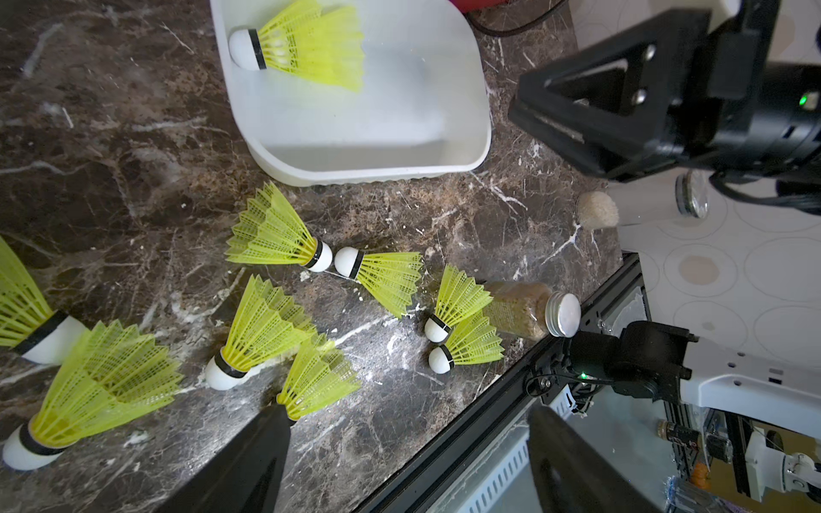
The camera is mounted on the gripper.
> Compute the offset of the spice jar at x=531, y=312 from the fingertips (where they meet when closed) in the camera frame, x forward, y left, z up, in metres.
(0.205, -0.132, -0.005)
> I'm trying to figure out where the shuttlecock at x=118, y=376 is compared to the tips of the gripper fingers. Can you give me x, y, z in metres? The axes follow the camera: x forward, y left, z up.
(0.102, 0.198, -0.027)
